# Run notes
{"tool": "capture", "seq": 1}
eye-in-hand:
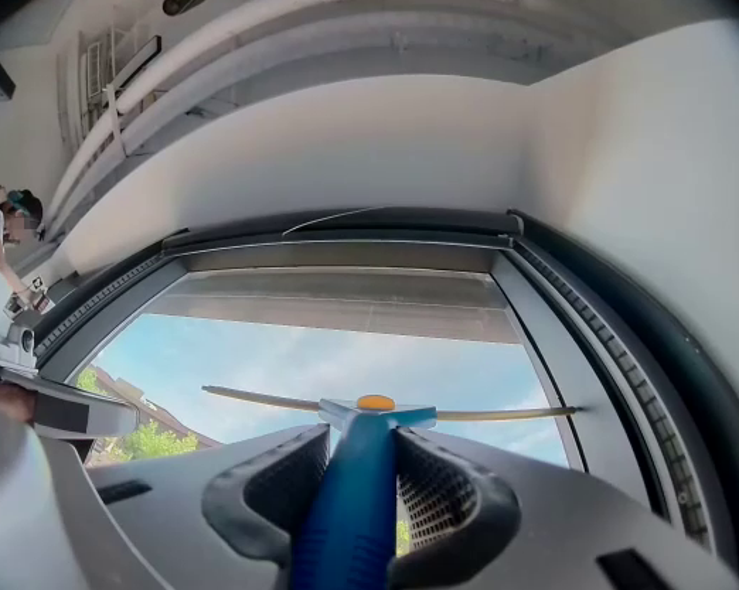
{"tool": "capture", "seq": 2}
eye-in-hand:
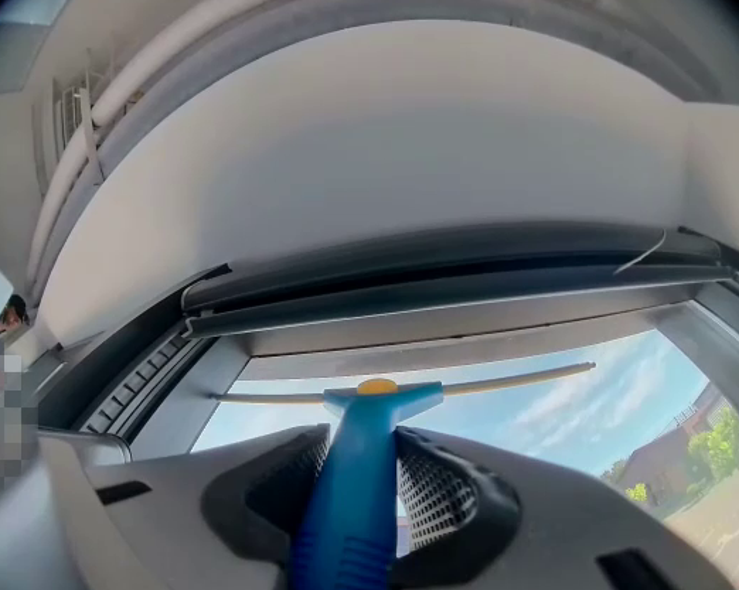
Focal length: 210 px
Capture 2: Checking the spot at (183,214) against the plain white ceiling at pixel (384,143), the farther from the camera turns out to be the spot at (183,214).
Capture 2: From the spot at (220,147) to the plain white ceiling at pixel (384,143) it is 20 centimetres.
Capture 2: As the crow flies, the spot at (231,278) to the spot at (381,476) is 20 centimetres.
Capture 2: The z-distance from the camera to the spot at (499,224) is 24 centimetres.
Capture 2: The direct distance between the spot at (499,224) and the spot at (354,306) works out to 22 centimetres.
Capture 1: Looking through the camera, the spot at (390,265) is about 42 centimetres away.
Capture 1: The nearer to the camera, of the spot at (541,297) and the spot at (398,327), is the spot at (541,297).
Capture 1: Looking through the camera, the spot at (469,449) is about 7 centimetres away.
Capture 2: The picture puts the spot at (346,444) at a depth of 8 centimetres.
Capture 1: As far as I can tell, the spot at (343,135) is 38 centimetres from the camera.
